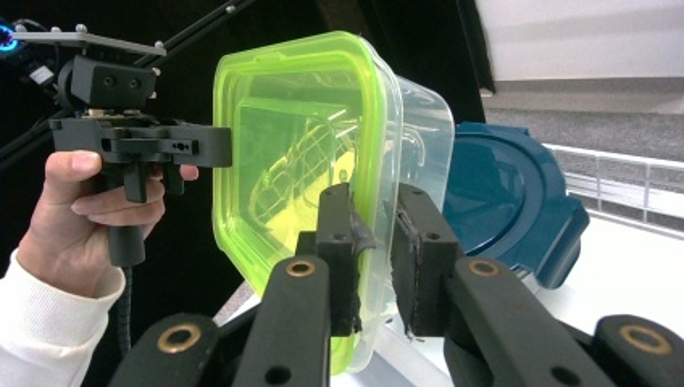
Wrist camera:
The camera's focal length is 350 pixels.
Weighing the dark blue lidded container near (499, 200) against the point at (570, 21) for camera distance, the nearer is the dark blue lidded container near (499, 200).
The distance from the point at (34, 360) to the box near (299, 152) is 26.4 centimetres.
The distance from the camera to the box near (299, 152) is 19.2 centimetres.
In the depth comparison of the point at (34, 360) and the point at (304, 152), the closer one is the point at (304, 152).
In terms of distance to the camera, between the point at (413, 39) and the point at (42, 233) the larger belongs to the point at (413, 39).
